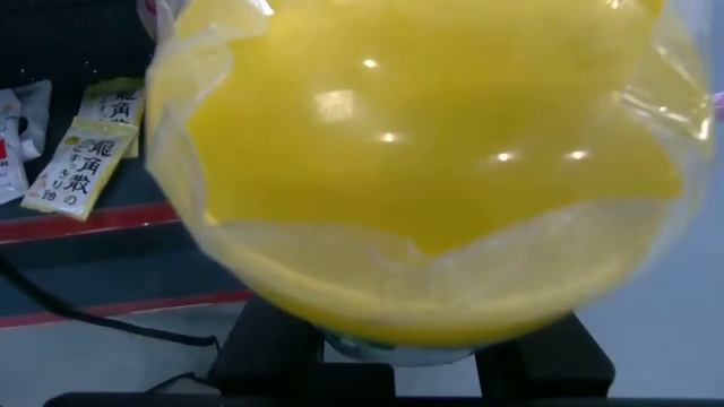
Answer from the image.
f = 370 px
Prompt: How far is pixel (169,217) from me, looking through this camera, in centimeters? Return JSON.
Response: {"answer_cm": 63.9}

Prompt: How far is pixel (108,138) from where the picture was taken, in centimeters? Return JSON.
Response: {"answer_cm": 67.3}

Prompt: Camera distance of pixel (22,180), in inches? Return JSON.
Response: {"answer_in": 25.5}

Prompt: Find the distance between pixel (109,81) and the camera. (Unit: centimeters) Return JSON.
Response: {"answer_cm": 74.6}

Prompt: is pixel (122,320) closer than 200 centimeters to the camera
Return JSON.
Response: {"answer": true}

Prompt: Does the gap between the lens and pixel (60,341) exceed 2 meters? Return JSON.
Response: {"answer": false}

